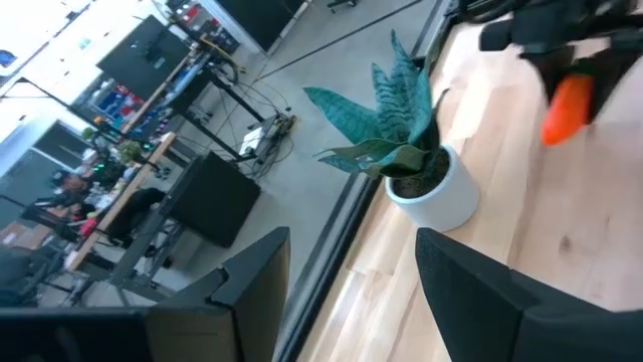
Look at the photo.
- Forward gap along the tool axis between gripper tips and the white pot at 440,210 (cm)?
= 26.2
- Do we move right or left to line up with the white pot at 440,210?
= right
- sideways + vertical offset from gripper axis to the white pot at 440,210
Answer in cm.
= 12.9 to the right, then 10.9 down
